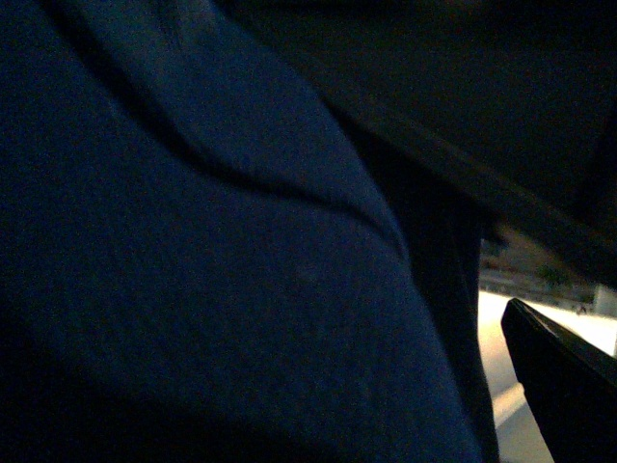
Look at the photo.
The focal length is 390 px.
[request] How far back from the lens is the surface at (555, 348)?
A) 81 millimetres
B) 167 millimetres
[reply] A)
[request] From where this photo was taken, how far away is the surface at (582, 445)?
A) 42 millimetres
B) 75 millimetres
[reply] B)
[request] Find the distance between the surface at (518, 325) and the camera.
A) 49 millimetres
B) 94 millimetres
[reply] B)
[request] How far from the surface at (526, 379) is the surface at (551, 400) (mm)?
[reply] 8 millimetres
[request] If I'm looking through this camera, how far away is the surface at (526, 379)?
A) 165 millimetres
B) 301 millimetres
C) 91 millimetres
D) 547 millimetres
[reply] C)
[request] What's the z-distance of the surface at (536, 326) from the camera?
A) 176 millimetres
B) 355 millimetres
C) 88 millimetres
[reply] C)
[request] How far from the camera would you say the surface at (551, 400) is?
A) 19 millimetres
B) 173 millimetres
C) 83 millimetres
D) 40 millimetres
[reply] C)
